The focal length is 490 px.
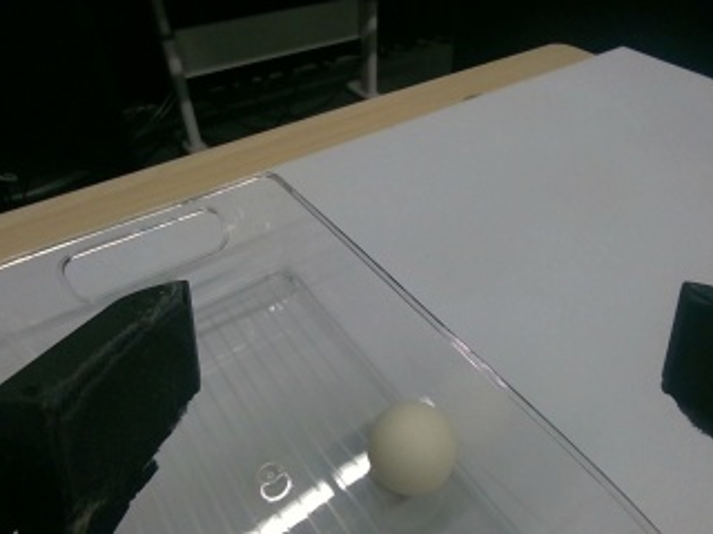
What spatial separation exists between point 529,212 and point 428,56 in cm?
218.6

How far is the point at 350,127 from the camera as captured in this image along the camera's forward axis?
525mm

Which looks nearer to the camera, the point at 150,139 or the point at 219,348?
the point at 219,348

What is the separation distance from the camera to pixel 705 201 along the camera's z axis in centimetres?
38.9

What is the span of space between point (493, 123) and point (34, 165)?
143.2 centimetres

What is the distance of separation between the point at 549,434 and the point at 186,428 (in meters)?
0.18

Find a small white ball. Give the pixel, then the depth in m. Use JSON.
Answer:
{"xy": [413, 446], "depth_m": 0.204}

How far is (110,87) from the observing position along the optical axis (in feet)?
4.06

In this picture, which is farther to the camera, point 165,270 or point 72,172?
point 72,172

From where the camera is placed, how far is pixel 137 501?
23.2 centimetres

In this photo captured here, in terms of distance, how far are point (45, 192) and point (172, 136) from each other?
44.5 centimetres

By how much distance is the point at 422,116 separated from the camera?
498mm

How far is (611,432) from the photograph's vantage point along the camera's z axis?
0.813ft

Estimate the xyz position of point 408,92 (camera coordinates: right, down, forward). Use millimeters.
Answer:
(65, -213, 587)

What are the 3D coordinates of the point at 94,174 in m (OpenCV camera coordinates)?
(-0.772, -0.274, 1.479)

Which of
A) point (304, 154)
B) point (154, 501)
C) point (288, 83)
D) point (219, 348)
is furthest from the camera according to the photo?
point (288, 83)

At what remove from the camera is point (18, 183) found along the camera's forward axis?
1.46 metres

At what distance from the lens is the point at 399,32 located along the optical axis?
230.7 centimetres
